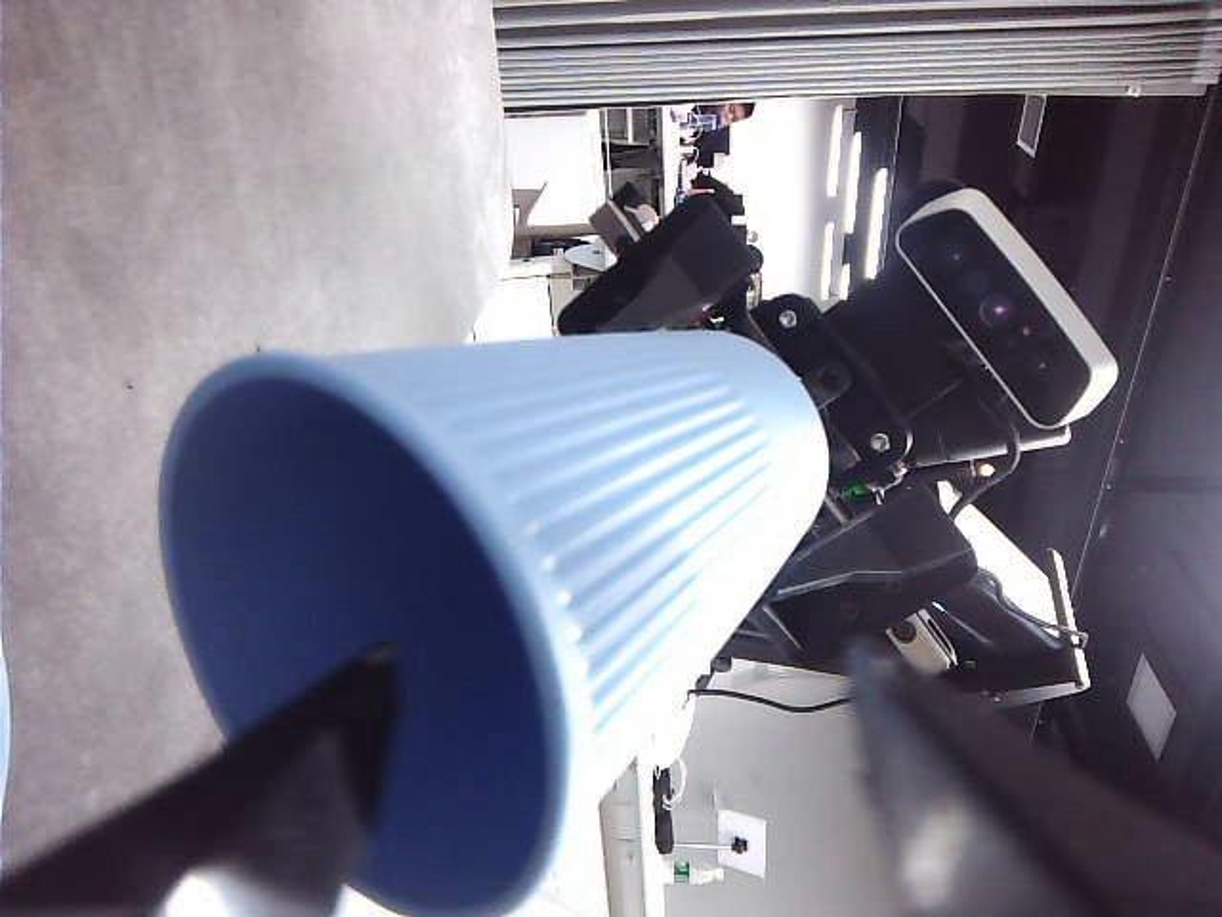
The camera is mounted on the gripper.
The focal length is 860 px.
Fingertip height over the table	178 millimetres
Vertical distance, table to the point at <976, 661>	315 millimetres
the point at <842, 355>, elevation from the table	230 millimetres
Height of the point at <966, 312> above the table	263 millimetres
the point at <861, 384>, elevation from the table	236 millimetres
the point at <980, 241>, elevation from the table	265 millimetres
